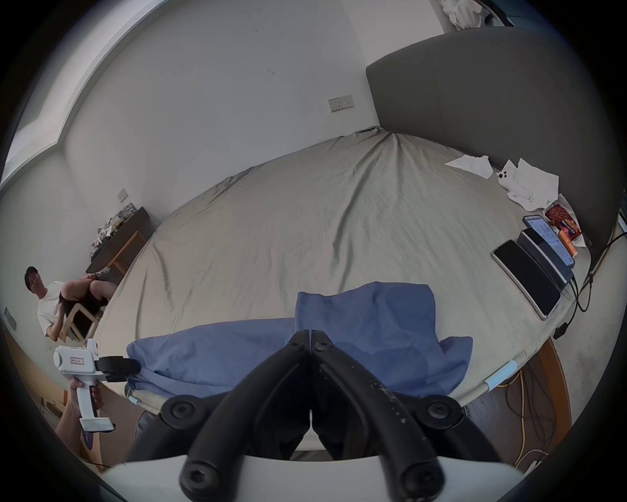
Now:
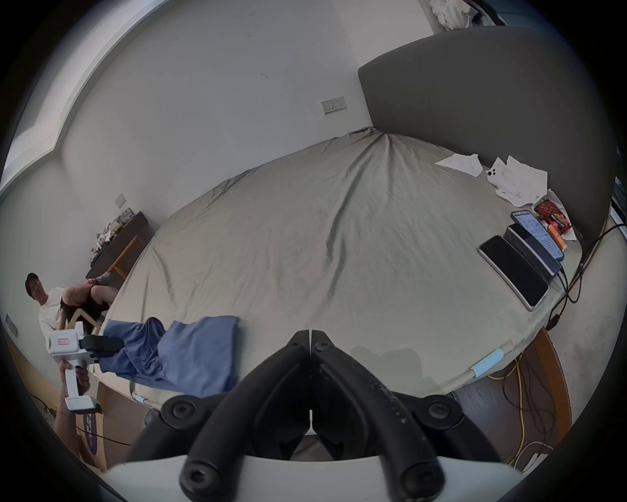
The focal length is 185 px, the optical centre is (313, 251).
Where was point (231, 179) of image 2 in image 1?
[235, 176]
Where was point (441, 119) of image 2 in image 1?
[450, 119]
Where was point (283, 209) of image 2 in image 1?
[287, 207]
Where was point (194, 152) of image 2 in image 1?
[198, 148]
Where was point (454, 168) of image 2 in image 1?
[464, 169]
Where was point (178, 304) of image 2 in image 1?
[175, 303]
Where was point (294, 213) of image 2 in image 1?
[299, 211]
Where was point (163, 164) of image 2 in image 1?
[166, 160]
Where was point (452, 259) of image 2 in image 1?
[465, 264]
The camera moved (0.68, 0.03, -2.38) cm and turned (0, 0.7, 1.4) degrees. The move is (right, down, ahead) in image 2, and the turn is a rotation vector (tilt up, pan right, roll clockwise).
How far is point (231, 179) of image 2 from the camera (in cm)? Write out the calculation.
Same point in image 1: (235, 176)
Lens distortion: too large to triangulate
Depth by eye ~ 128.4 cm
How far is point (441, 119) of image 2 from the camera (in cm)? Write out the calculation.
Same point in image 1: (450, 119)
Lens distortion: too large to triangulate
Depth by eye ~ 50.4 cm
